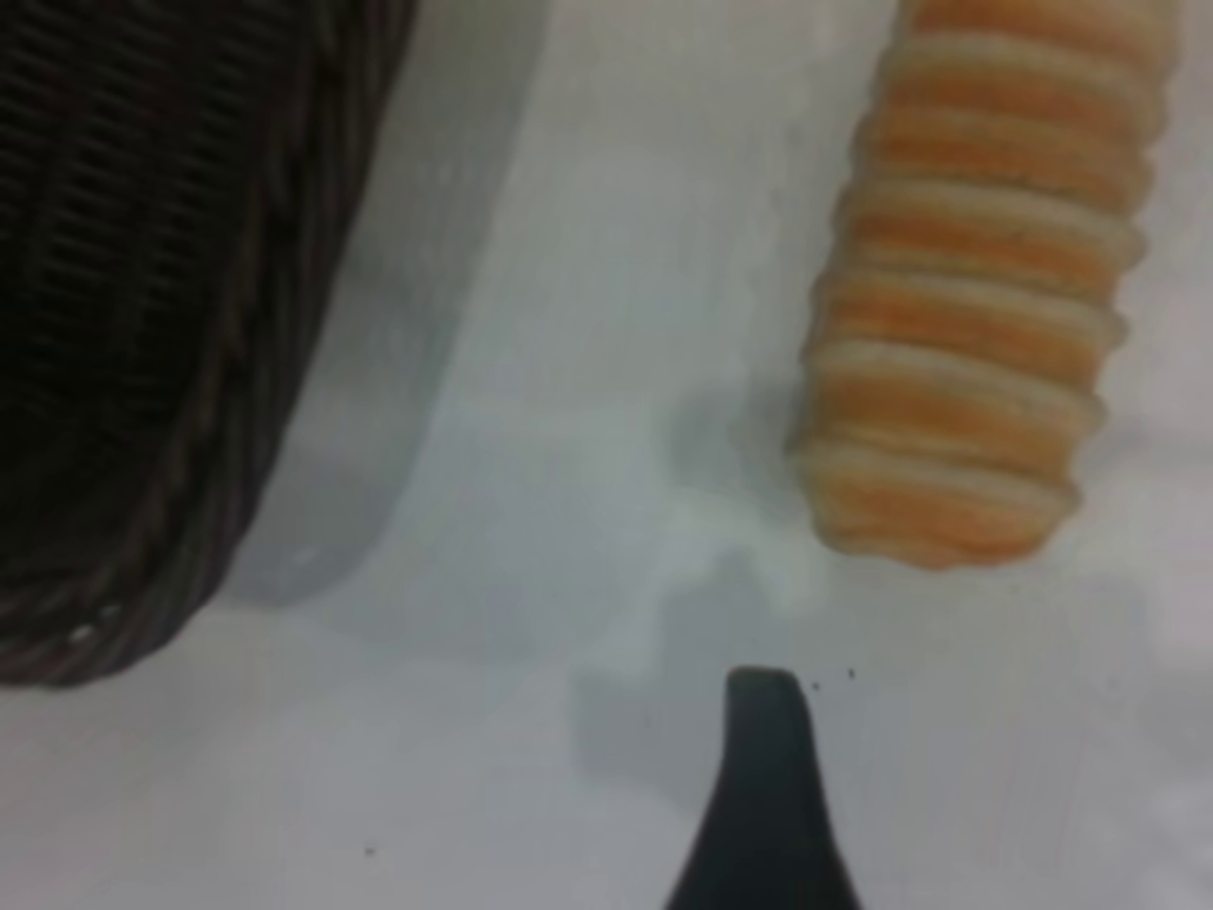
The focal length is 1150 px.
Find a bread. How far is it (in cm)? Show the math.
Pixel: (967, 327)
Edges: (838, 242), (1114, 296)
Apparent span = √((1114 - 838)² + (296 - 242)²) = 281 px
Actual span ≈ 5.6 cm
Distance = focal length · actual span / apparent span = 1150 · 5.6 / 281 = 22.9 cm
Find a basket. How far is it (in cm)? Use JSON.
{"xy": [186, 141], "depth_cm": 27.6}
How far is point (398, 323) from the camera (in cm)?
27.8
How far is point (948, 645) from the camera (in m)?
0.268
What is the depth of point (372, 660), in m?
0.274
